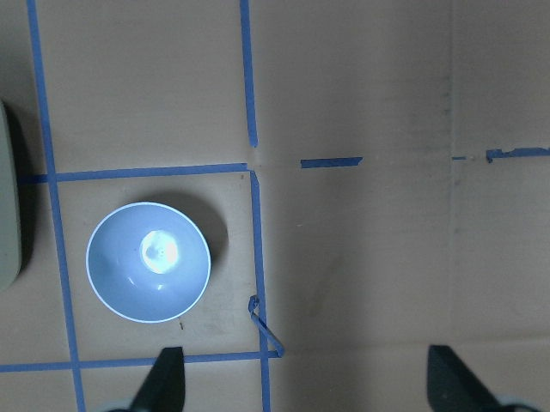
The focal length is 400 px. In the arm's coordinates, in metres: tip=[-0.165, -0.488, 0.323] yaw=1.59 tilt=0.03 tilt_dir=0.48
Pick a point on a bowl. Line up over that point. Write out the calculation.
Bowl: pixel (148, 255)
Spot straight below the gripper: (284, 219)
Offset right in the image ≈ -0.166 m
Offset up in the image ≈ -0.041 m
Image right, in the arm's axes = (cos(yaw), sin(yaw)) = (cos(1.59), sin(1.59)) = (-0.019, 1.000)
Image up, in the arm's axes = (-sin(yaw), cos(yaw)) = (-1.000, -0.019)
Move = offset right × image right + offset up × image up = -0.166 × (-0.019, 1.000) + (-0.041) × (-1.000, -0.019) = (0.044, -0.165) m
Target = tip + move = (-0.165, -0.488) + (0.044, -0.165) = (-0.121, -0.653) m
Distance to move = √(0.044² + (-0.165)²) = 0.171 m
Lined up before the move (within 0.02 m)? 0.171 ≥ 0.02, so no
